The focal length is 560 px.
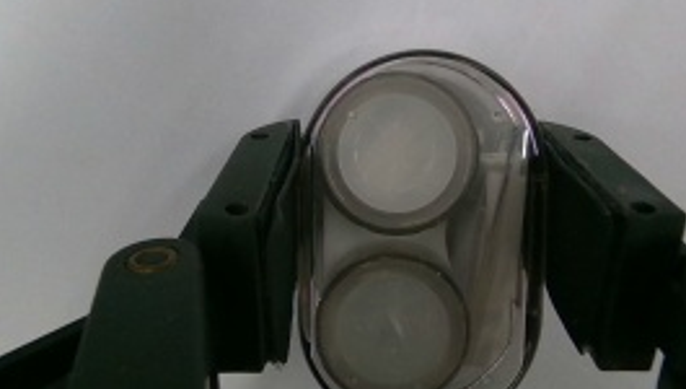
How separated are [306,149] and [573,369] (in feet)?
0.242

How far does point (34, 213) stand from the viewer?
11.4cm

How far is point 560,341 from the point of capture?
11.6 centimetres

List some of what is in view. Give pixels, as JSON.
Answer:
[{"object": "small clear oval case", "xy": [410, 154]}]

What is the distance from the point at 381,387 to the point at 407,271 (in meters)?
0.019

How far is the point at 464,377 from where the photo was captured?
0.289ft

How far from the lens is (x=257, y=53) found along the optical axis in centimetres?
10.8

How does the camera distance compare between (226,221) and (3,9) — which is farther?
(3,9)

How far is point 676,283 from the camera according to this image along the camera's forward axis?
69 mm

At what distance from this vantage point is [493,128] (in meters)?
0.086

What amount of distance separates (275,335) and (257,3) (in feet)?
0.205

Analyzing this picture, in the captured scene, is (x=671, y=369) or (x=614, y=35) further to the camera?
(x=614, y=35)

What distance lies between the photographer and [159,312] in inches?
2.46

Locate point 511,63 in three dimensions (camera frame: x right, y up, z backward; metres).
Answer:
(0.033, 0.026, -0.108)

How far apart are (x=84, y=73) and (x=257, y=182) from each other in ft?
0.171

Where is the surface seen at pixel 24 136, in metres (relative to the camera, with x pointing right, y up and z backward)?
(-0.061, 0.011, -0.112)

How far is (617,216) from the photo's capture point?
0.226 feet
